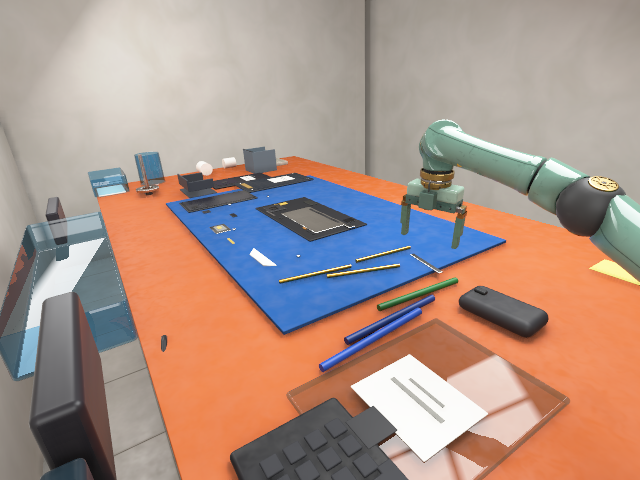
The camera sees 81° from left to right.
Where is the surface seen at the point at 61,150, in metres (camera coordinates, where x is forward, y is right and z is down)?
(2.735, -1.895, -0.656)

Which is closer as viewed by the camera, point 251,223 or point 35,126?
point 251,223

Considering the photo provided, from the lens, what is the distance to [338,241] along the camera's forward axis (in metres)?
1.306

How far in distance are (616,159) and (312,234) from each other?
2.156 m

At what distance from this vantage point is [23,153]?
103.31 inches

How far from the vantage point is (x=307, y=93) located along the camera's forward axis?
3.640 meters

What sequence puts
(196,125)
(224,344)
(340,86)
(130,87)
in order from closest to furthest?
(224,344) < (130,87) < (196,125) < (340,86)

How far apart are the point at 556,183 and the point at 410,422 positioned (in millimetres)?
451

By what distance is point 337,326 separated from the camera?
0.880 metres

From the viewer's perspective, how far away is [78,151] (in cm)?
279.2

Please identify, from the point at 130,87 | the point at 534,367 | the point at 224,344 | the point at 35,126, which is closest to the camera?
the point at 534,367

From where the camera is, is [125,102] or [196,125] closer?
[125,102]

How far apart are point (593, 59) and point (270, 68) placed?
2426mm

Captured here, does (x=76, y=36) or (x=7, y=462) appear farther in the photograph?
(x=76, y=36)

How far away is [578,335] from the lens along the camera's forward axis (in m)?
0.808

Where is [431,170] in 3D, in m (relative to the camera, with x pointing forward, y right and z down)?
(0.761, 0.227, -0.142)

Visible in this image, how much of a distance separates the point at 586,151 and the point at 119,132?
10.967ft

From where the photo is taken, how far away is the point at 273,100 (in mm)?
3478

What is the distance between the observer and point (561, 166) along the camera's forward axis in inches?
23.79

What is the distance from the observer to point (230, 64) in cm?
317.9

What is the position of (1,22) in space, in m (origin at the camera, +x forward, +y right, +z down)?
(2.367, -2.021, -1.380)

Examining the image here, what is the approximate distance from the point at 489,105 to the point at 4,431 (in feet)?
10.972

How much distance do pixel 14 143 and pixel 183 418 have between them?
285.9cm
